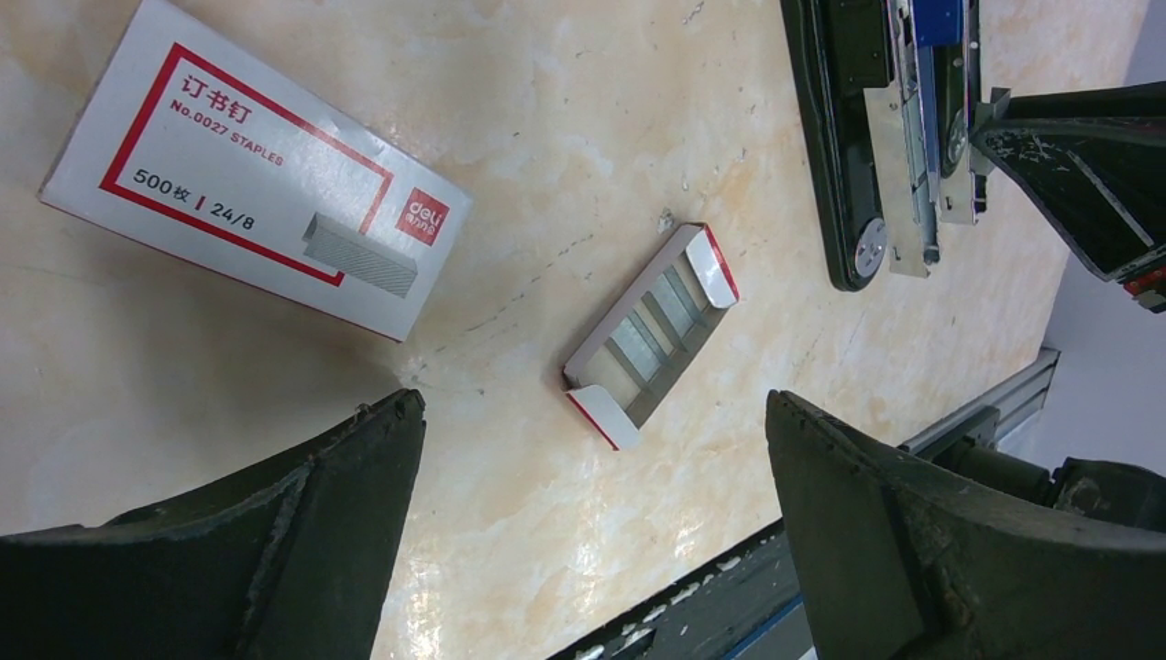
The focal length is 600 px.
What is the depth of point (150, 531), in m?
0.062
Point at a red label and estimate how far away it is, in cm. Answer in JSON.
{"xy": [422, 216], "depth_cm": 13.3}
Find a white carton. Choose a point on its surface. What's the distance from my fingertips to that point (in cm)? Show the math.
Where the fingertips would meet: at (592, 407), depth ≈ 14.9 cm
White carton: at (216, 165), depth ≈ 10.4 cm
Ahead = object depth − fingertip depth = 10.4 − 14.9 = -4.5 cm
Right of the fingertips ≈ -6.7 cm
Down from the fingertips ≈ -4.8 cm
Total distance = √(ahead² + right² + down²) = √((-4.5)² + (-6.7)² + (-4.8)²) = 9.4 cm
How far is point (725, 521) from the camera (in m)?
0.284
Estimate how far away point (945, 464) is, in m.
0.458
